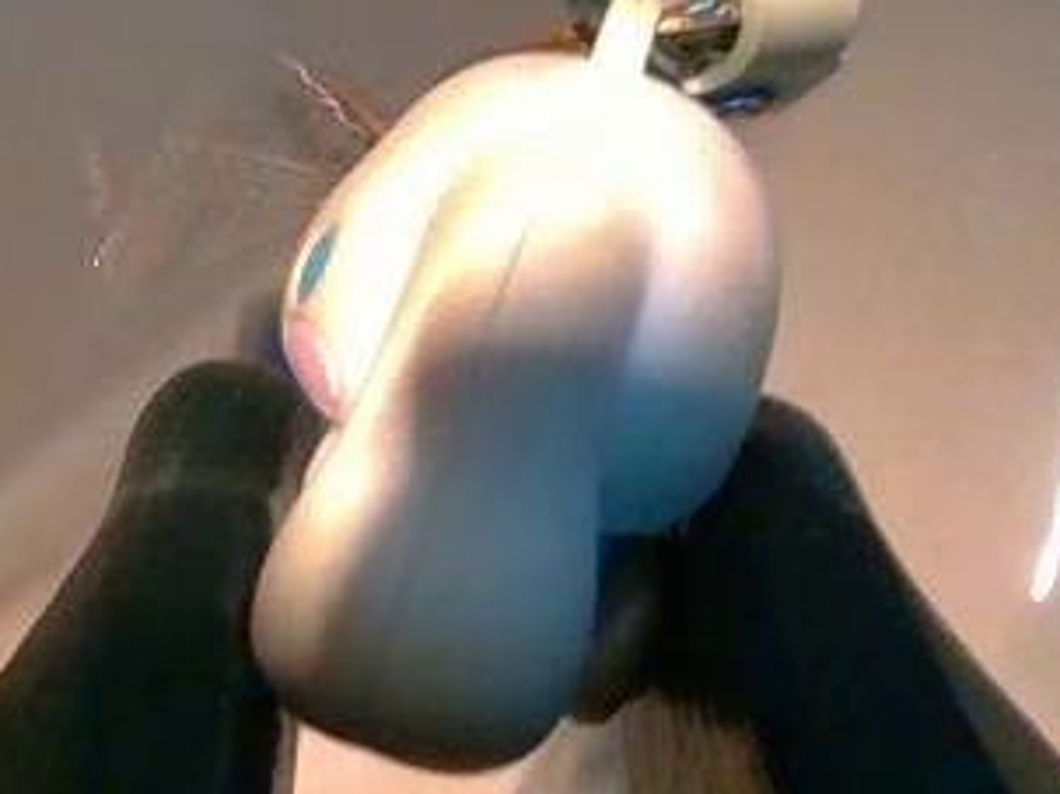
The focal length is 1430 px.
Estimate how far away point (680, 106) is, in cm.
7.8
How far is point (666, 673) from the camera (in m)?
0.079
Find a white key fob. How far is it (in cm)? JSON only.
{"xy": [519, 358], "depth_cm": 6.9}
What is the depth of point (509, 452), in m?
0.068
